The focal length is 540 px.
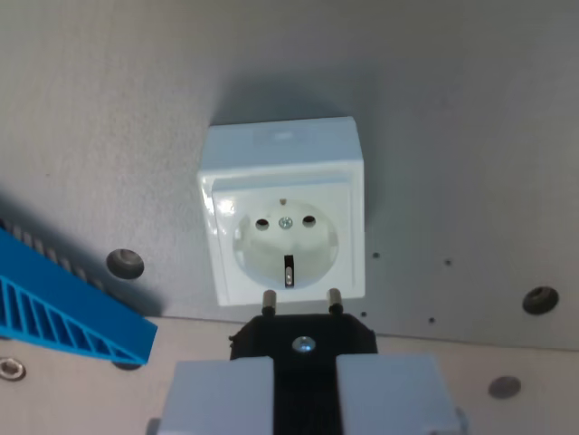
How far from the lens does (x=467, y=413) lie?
322 millimetres

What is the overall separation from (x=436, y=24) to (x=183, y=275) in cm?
16.4

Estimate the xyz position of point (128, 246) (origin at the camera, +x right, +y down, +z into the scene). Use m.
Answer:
(-0.080, 0.011, 0.267)

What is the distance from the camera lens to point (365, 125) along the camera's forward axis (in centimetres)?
23.6

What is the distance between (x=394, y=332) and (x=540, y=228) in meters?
0.090

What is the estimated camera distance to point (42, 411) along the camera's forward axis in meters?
0.323

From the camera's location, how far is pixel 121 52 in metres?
0.222

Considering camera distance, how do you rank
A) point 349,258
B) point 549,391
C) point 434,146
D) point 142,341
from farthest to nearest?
point 549,391
point 142,341
point 434,146
point 349,258

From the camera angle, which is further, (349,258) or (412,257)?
(412,257)

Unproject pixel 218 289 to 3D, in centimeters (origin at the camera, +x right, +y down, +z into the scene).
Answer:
(-3.0, 2.7, 21.9)

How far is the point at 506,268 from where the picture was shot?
0.273 m

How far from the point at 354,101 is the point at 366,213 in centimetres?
5.4

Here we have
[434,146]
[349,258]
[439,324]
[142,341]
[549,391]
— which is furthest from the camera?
[549,391]

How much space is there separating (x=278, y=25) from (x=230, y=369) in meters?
0.152

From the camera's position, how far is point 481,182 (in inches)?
9.82

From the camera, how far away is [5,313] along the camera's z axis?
245 mm

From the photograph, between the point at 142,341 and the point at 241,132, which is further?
the point at 142,341

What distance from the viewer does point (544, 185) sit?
9.86 inches

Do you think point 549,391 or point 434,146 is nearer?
point 434,146

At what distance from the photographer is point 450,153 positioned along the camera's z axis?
0.242 m

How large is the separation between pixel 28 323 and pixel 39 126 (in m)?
0.088

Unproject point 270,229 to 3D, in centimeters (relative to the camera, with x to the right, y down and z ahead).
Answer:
(-0.9, 0.3, 22.3)

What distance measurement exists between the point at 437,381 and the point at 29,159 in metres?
0.211
